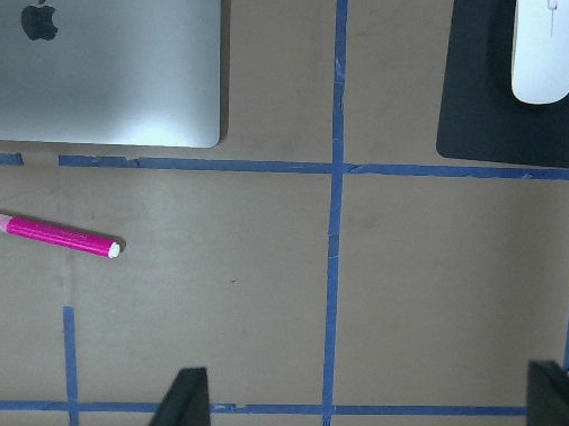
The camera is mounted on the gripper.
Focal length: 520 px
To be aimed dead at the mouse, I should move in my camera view up.
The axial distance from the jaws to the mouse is 12.0 in.
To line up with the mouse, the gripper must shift right.
